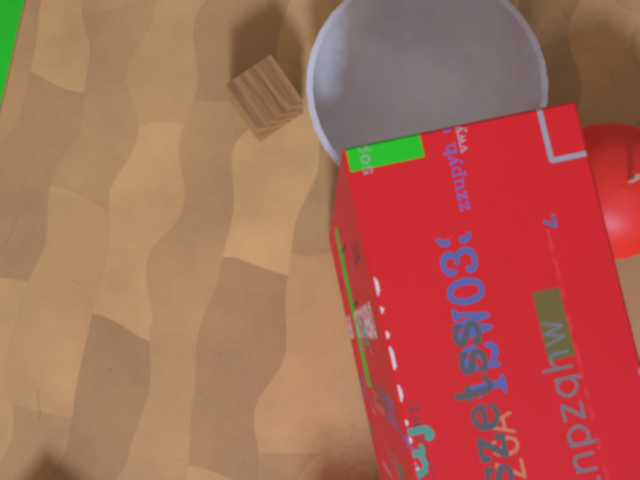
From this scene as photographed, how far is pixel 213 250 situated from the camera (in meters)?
0.45

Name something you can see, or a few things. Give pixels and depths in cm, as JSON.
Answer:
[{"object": "bowl", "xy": [419, 68], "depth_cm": 46.0}]

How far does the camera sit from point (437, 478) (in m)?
0.23

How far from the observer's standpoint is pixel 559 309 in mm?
236

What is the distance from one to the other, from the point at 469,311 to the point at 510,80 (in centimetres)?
24.2

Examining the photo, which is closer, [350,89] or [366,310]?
[366,310]

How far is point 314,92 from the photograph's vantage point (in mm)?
433

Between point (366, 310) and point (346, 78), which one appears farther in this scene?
point (346, 78)

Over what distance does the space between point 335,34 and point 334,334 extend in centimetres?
14.7

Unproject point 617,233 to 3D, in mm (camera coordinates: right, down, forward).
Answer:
(132, -3, 403)

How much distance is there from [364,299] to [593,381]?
0.246 feet

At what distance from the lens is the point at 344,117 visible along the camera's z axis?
17.79 inches

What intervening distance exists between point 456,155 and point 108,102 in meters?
0.27

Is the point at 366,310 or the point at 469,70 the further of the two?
the point at 469,70

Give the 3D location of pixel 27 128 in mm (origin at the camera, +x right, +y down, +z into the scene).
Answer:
(-148, -57, 460)

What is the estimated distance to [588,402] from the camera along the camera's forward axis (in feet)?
0.77

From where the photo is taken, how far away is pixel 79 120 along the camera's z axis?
0.46 metres

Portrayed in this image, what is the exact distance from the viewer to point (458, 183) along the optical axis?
24.0cm
